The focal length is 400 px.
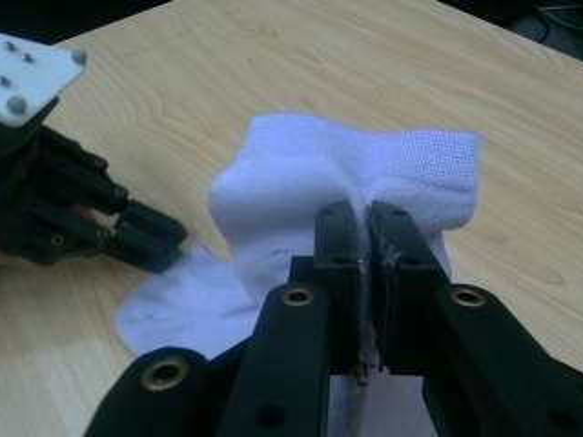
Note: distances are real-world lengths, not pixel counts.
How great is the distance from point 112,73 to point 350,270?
42.3cm

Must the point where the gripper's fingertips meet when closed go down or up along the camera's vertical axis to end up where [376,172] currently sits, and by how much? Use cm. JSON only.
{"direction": "up", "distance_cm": 2.0}

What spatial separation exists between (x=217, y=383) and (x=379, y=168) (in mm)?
72

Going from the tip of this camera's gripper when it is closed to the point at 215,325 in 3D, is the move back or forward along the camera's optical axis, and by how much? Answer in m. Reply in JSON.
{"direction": "forward", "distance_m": 0.127}

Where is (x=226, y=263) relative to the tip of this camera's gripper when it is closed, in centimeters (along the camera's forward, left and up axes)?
(14.8, 5.8, -2.2)

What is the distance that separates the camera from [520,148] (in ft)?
1.030

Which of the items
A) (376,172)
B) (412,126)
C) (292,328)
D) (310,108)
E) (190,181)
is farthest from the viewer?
(310,108)

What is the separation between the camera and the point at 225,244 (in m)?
0.278

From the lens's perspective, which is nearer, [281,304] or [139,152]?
[281,304]

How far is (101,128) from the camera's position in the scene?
0.365 metres

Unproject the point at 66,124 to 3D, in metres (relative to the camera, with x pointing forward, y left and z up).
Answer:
(0.370, 0.202, 0.085)

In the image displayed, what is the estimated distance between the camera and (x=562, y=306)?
0.231 m

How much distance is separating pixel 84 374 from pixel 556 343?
10.68 inches

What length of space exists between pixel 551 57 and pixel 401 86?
169mm

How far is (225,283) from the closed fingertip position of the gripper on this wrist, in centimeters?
15.4

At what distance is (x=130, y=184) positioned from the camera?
0.320 meters

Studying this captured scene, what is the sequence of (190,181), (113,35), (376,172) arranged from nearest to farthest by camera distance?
(376,172), (190,181), (113,35)

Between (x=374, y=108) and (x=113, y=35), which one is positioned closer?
(x=374, y=108)

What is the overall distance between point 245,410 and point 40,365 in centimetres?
24.0

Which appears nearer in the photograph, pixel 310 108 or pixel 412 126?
pixel 412 126

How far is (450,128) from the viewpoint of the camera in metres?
0.334

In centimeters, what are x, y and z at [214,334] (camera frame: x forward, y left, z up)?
(23.6, 4.5, -6.8)

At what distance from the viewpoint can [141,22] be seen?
1.581 ft

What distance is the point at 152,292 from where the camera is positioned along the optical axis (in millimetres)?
255

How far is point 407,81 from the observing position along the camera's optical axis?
14.95 inches

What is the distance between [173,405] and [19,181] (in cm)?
20.2

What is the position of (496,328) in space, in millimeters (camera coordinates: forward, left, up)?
(60, -33, -17)
